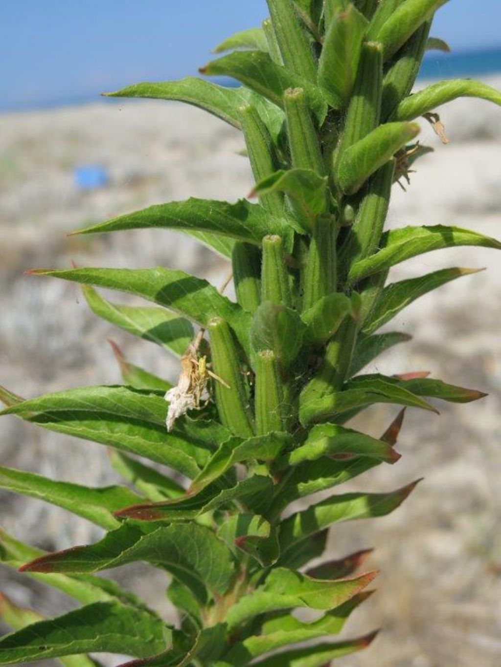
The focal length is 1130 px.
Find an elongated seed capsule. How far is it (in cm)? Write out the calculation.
Position in the image: (230, 379)
Edge pixels: (215, 317), (240, 436)
Apparent size = √((240 − 215)² + (436 − 317)²) = 122 px
Physical size ≈ 2.9 cm
Distance = focal length × physical size ÷ apparent size = 1130 × 2.9 ÷ 122 = 26.9 cm
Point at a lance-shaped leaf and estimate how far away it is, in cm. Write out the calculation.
Position in the image: (203, 219)
Edge pixels: (75, 231), (285, 221)
Apparent size = √((285 − 75)² + (231 − 221)²) = 210 px
Physical size ≈ 4.6 cm
Distance = focal length × physical size ÷ apparent size = 1130 × 4.6 ÷ 210 = 24.8 cm
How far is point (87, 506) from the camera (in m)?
0.29
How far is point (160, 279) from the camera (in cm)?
26.6
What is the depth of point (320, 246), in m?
0.25
